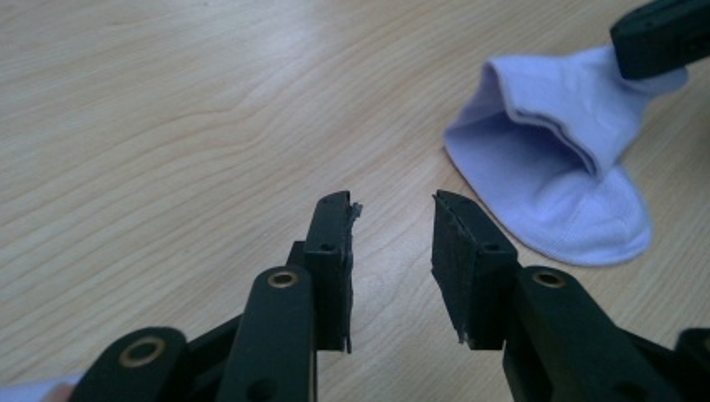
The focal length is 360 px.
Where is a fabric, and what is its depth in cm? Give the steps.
Location: (548, 191)
Edge pixels: (534, 248), (577, 53)
Span in the image = √((577 - 534)² + (248 - 53)²) = 200 px
Actual span ≈ 8.6 cm
Distance = focal length · actual span / span in the image = 360 · 8.6 / 200 = 15.5 cm
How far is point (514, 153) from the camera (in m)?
0.180
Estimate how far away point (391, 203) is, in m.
0.166
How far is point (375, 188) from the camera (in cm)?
17.0
